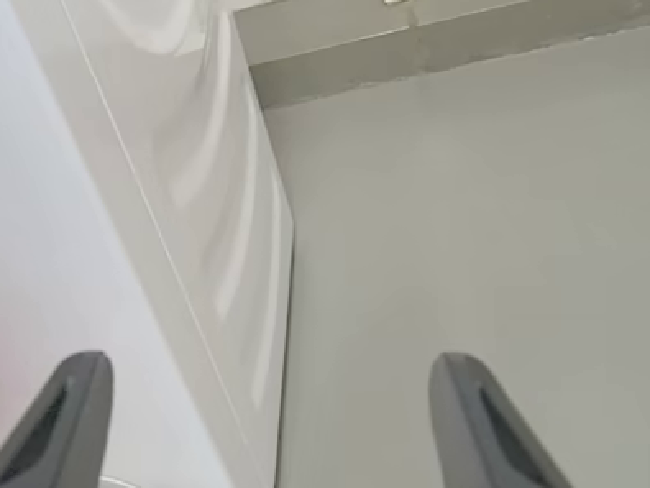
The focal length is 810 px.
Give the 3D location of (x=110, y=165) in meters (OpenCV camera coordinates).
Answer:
(-0.117, -0.043, 0.432)

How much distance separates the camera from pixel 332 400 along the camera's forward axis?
73.5 cm

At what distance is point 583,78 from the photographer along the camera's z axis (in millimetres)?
1141

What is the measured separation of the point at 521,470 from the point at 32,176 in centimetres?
35.9

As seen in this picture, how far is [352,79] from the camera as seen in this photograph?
4.175 feet

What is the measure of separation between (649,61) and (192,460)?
0.885 metres

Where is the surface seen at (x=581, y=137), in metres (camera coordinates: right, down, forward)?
(0.304, -0.126, 1.014)

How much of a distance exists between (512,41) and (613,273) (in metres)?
0.543

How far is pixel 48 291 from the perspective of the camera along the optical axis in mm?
440

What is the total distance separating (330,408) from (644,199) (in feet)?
1.347

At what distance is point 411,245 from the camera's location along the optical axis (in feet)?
2.984

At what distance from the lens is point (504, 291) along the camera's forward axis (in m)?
0.809

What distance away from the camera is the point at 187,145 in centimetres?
58.3

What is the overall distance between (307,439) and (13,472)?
0.634m

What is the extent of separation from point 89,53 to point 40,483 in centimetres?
38.0

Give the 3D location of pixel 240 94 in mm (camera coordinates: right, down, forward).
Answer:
(-87, -148, 811)

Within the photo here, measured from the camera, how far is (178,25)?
2.023ft

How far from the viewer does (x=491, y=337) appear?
76.0 centimetres
